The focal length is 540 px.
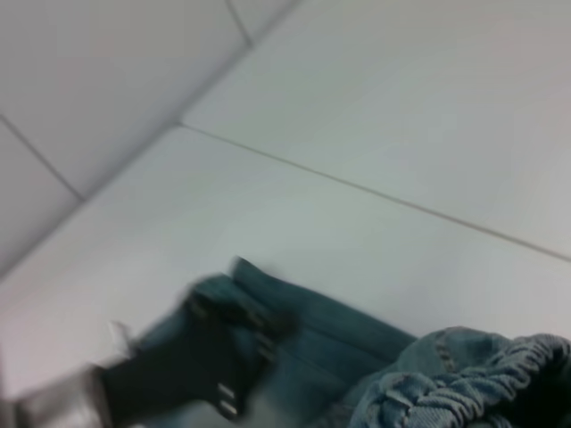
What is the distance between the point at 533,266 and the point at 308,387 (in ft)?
0.706

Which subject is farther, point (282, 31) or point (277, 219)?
point (282, 31)

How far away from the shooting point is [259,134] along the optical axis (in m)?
0.770

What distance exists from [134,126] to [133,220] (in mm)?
184

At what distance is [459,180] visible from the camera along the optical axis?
1.823 ft

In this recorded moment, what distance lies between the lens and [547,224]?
0.481 m

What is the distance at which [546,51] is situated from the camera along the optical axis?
25.01 inches

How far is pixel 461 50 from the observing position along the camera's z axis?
703 mm

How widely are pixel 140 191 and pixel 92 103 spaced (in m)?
0.147

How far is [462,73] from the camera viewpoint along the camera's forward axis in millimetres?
670

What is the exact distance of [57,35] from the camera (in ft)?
2.428

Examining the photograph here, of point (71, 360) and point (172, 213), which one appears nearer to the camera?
point (71, 360)

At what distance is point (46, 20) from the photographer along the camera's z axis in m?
0.725

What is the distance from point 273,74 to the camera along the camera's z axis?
0.866 meters

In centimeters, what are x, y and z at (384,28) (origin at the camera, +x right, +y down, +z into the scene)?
(14.1, -28.1, 81.8)

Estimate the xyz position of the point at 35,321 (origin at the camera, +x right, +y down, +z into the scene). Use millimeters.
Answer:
(-323, 134, 690)

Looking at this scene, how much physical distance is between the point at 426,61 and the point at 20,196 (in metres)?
0.595

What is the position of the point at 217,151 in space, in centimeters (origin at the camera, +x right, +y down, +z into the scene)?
(-10.7, -9.4, 78.5)

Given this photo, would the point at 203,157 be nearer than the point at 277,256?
No

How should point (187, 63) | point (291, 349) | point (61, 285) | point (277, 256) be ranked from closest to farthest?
point (291, 349)
point (277, 256)
point (61, 285)
point (187, 63)

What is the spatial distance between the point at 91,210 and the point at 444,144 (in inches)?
20.55

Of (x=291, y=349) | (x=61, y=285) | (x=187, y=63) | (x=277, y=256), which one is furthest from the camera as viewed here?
(x=187, y=63)

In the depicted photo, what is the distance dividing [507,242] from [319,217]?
0.201m
